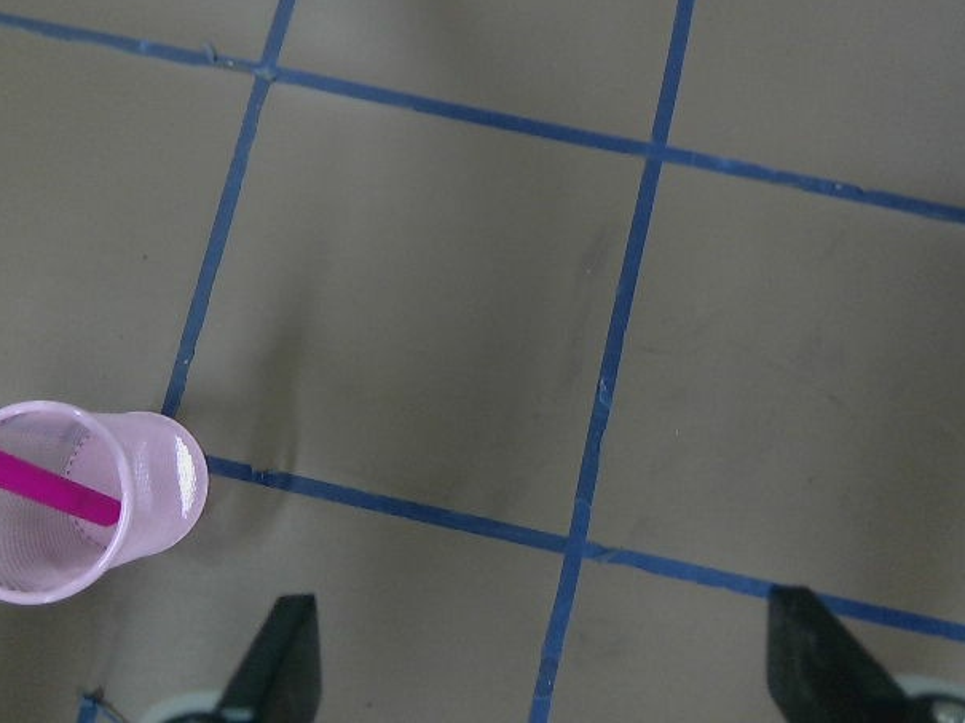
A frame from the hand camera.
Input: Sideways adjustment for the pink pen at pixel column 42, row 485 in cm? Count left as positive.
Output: +22.0
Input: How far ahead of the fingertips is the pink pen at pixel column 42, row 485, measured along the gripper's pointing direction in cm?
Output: 18.6
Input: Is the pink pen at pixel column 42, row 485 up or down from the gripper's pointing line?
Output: down
